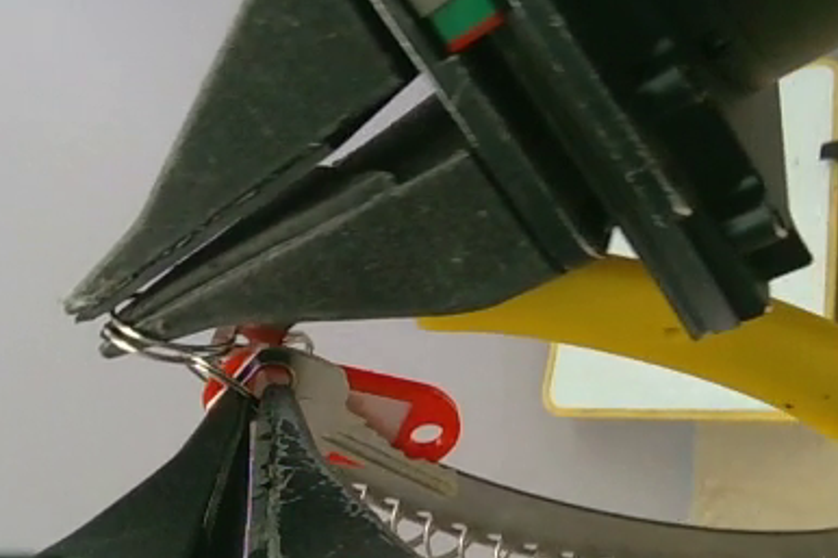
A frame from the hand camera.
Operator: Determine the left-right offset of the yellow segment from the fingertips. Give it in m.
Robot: 0.072m to the right
